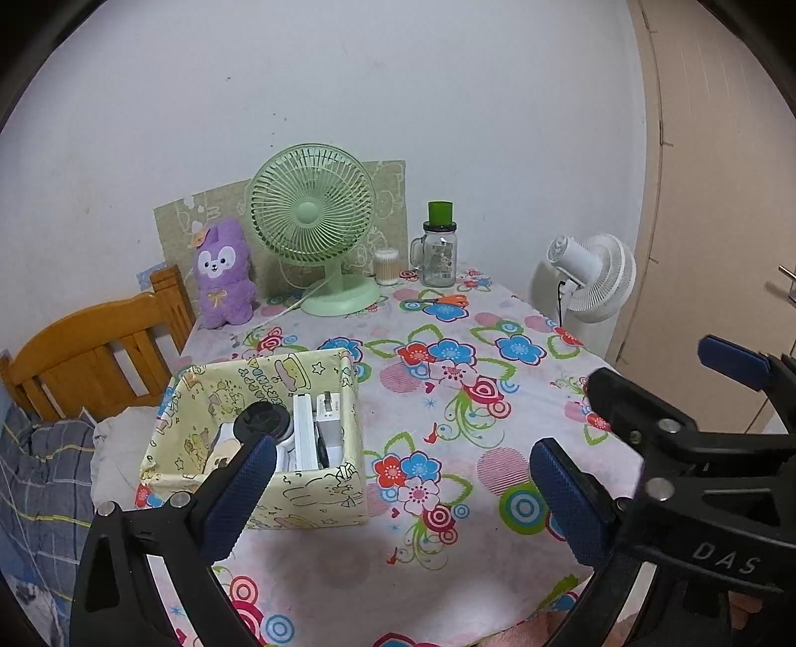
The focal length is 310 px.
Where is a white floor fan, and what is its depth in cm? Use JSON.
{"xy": [592, 278], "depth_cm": 74.4}
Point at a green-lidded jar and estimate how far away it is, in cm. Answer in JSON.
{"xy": [440, 248], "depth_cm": 61.8}
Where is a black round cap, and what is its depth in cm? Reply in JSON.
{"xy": [260, 420], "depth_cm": 28.5}
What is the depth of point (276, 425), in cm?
29.0
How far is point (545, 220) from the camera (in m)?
0.83
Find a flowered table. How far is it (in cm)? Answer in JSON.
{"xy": [448, 547], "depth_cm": 22.5}
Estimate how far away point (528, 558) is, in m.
0.20
